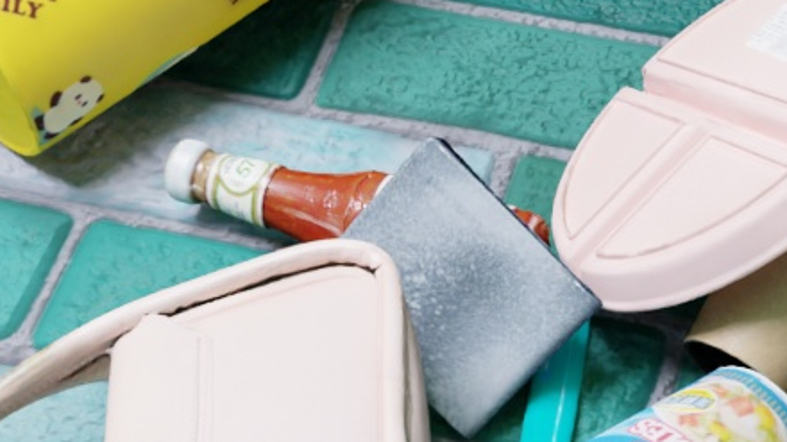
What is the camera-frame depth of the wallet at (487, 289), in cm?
80.9
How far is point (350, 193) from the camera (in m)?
0.83
